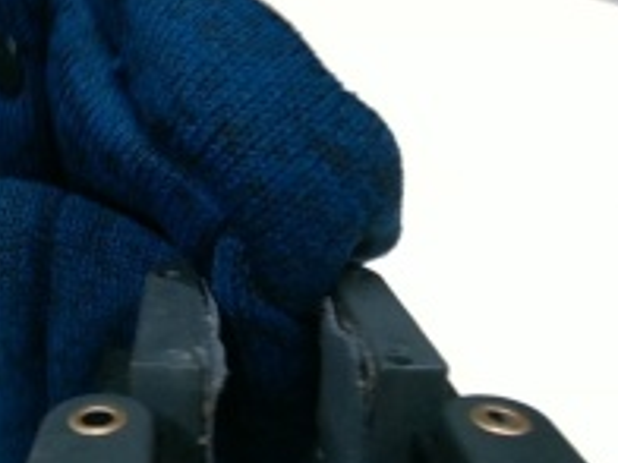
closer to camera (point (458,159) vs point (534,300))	Point (534,300)
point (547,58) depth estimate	39.2 cm
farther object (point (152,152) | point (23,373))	Point (23,373)
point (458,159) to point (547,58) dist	9.8 cm
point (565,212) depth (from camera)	31.6 cm
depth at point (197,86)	8.9 cm
